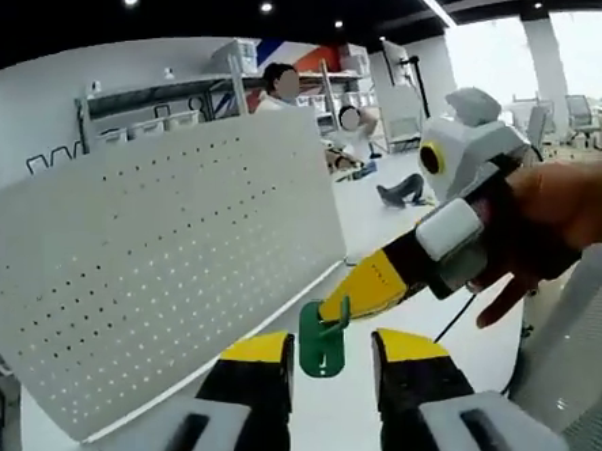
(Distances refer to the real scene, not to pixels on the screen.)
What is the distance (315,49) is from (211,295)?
4863mm

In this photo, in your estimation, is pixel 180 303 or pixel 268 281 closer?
pixel 180 303

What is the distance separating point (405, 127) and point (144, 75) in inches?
139.97

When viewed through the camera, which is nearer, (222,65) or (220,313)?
(220,313)

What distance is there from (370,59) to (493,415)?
6145mm

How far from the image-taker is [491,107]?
160 mm

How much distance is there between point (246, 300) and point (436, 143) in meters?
0.41

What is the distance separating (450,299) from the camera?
432mm

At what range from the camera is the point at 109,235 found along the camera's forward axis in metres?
0.32

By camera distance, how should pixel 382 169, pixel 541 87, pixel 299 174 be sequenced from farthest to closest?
pixel 541 87 > pixel 382 169 > pixel 299 174

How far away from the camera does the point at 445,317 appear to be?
0.40 meters

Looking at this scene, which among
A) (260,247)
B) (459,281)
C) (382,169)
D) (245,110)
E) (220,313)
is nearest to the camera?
(459,281)

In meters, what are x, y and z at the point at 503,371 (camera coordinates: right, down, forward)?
(0.242, 0.191, 0.257)

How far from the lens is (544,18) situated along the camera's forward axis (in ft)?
8.68

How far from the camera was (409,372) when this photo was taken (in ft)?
0.24

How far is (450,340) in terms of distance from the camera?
348 millimetres

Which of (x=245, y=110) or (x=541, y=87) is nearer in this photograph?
(x=245, y=110)

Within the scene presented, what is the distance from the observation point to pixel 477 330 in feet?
1.12

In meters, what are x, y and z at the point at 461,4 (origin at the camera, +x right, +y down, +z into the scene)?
(2.565, -3.584, 3.099)

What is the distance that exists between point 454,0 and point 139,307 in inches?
210.73

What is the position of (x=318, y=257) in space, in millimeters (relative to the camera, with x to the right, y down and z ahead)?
(38, 70, 627)

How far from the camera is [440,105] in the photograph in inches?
184.54

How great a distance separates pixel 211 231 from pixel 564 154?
17.748ft
